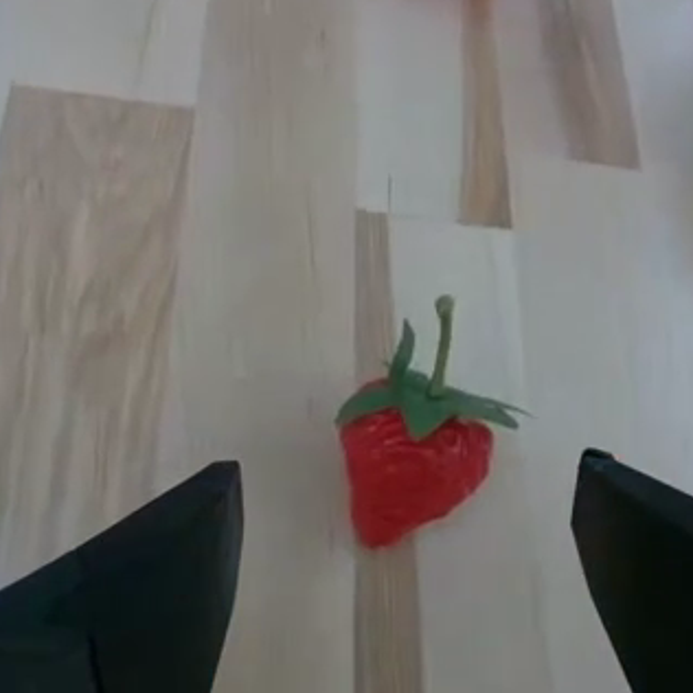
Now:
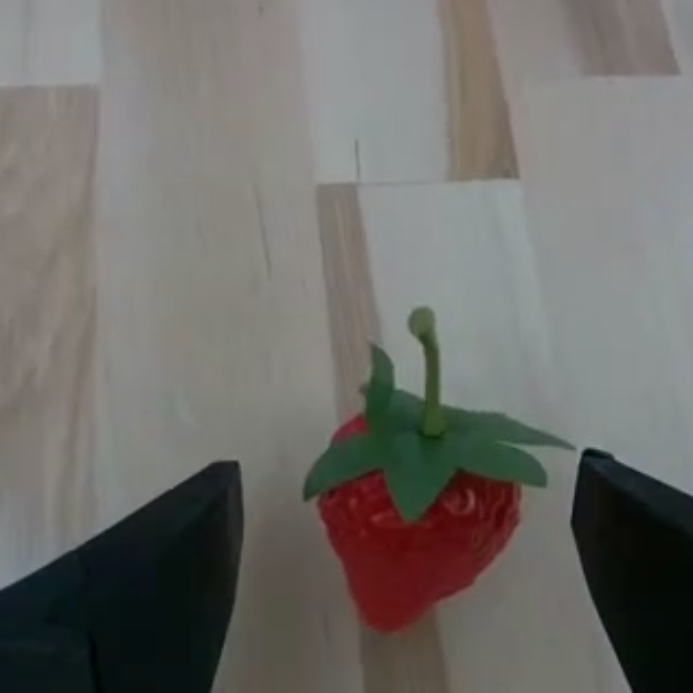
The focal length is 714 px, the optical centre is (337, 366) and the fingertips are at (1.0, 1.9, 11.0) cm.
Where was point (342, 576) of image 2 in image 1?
[349, 492]
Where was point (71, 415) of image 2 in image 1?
[148, 356]
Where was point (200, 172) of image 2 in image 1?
[267, 186]
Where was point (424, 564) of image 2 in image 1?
[415, 491]
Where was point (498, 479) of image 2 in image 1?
[482, 423]
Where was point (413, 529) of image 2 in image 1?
[413, 456]
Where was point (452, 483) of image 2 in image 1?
[448, 423]
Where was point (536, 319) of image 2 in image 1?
[516, 336]
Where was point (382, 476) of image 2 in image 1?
[396, 412]
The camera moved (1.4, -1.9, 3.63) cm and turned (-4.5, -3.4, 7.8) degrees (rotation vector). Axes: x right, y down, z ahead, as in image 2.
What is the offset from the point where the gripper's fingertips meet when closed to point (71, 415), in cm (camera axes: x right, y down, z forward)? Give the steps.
Same point in image 1: (148, 356)
Lens distortion: small
Corrected for the turn = (148, 356) rotated by (4.5, 3.4, -7.8) degrees = (189, 323)
Parallax in x = 189 - 71 = 118 px
Pixels from centre = 189 - 337 = -148 px
Depth = (focal length × move right - pixels from centre × move ahead) / parallax = (714 × 1.4 - (-148) × 3.63) / 118 = (999.6 - (-537.24)) / 118 = 1536.84 / 118 = 13.0 cm
Right of the camera = (x - centre x) × depth / focal length = (71 - 337) × 13.0 / 714 = -4.8 cm
Down from the camera = (y - centre y) × depth / focal length = (415 - 366) × 13.0 / 714 = 0.9 cm
From the fingertips = (right, down, depth) - fingertips = (-4.8, 0.9, 13.0) - (1.0, 1.9, 11.0) = (-5.8, -1.0, 2.0) cm
Would the fingertips close on that exact spot? no
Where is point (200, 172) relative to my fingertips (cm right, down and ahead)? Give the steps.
Same point in image 1: (267, 186)
Lens distortion: small
Corrected for the turn = (267, 186) rotated by (4.5, 3.4, -7.8) degrees = (280, 135)
Parallax in x = 280 - 200 = 80 px
Pixels from centre = 280 - 337 = -57 px
Depth = (focal length × move right - pixels from centre × move ahead) / parallax = (714 × 1.4 - (-57) × 3.63) / 80 = (999.6 - (-206.91)) / 80 = 1206.51 / 80 = 15.1 cm
Right of the camera = (x - centre x) × depth / focal length = (200 - 337) × 15.1 / 714 = -2.9 cm
Down from the camera = (y - centre y) × depth / focal length = (172 - 366) × 15.1 / 714 = -4.1 cm
From the fingertips = (right, down, depth) - fingertips = (-2.9, -4.1, 15.1) - (1.0, 1.9, 11.0) = (-3.9, -6.0, 4.1) cm
Would the fingertips close on that exact spot? no
